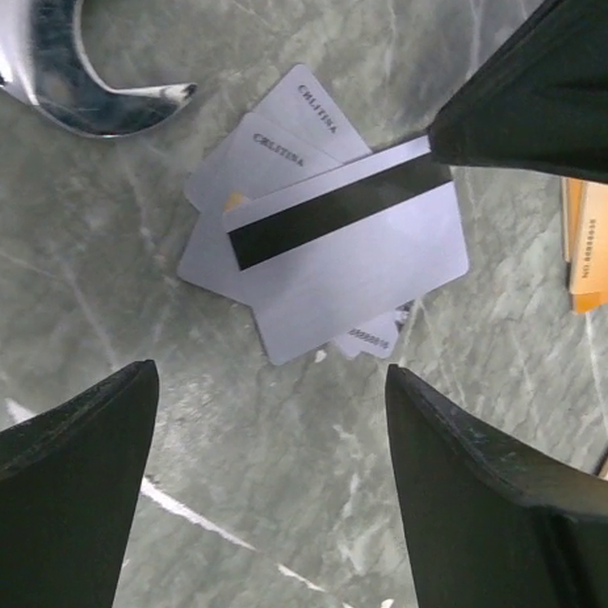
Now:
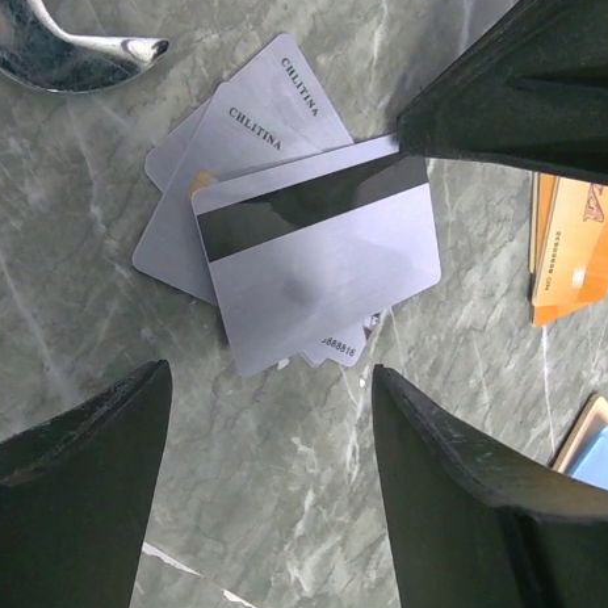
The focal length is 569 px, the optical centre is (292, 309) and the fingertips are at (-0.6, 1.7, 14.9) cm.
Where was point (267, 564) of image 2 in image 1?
[318, 542]
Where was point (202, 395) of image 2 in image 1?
[248, 388]
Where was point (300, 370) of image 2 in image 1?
[337, 362]
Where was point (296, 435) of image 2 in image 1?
[337, 422]
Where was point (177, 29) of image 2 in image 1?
[205, 72]
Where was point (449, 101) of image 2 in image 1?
[476, 112]
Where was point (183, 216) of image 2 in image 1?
[218, 231]
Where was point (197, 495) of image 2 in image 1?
[249, 477]
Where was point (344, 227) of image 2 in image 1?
[366, 231]
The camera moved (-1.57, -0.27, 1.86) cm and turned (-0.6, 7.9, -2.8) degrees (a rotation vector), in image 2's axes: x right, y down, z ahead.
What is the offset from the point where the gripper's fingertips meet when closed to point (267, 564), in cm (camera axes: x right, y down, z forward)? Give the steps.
In image 1: (318, 542)
Lens distortion: small
Without the rotation = (318, 542) rotated by (0.6, -7.9, 2.8) degrees = (228, 535)
Shift in x = 228 - 267 = -39 px
Pixels from centre = 228 - 292 = -64 px
Depth = (focal length · move right - pixels from centre · move ahead) / shift = (569 · (-1.57) - (-64) · 1.86) / (-39) = (-893.33 - (-119.04)) / (-39) = -774.29 / (-39) = 19.9 cm
Right of the camera = (x - centre x) · depth / focal length = (267 - 292) · 19.9 / 569 = -0.9 cm
Down from the camera = (y - centre y) · depth / focal length = (564 - 309) · 19.9 / 569 = 8.9 cm
Offset = (right, down, depth) - fingertips = (-0.9, 8.9, 19.9) - (-0.6, 1.7, 14.9) = (-0.3, 7.2, 5.0) cm
Between the fingers? no
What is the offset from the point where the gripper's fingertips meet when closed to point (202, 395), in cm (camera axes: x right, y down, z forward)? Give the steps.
In image 1: (248, 388)
Lens distortion: small
Without the rotation = (248, 388) rotated by (0.6, -7.9, 2.8) degrees = (164, 379)
Shift in x = 164 - 202 = -38 px
Pixels from centre = 164 - 292 = -128 px
Depth = (focal length · move right - pixels from centre · move ahead) / shift = (569 · (-1.57) - (-128) · 1.86) / (-38) = (-893.33 - (-238.08)) / (-38) = -655.25 / (-38) = 17.2 cm
Right of the camera = (x - centre x) · depth / focal length = (202 - 292) · 17.2 / 569 = -2.7 cm
Down from the camera = (y - centre y) · depth / focal length = (395 - 309) · 17.2 / 569 = 2.6 cm
Offset = (right, down, depth) - fingertips = (-2.7, 2.6, 17.2) - (-0.6, 1.7, 14.9) = (-2.1, 0.9, 2.3) cm
Between the fingers? no
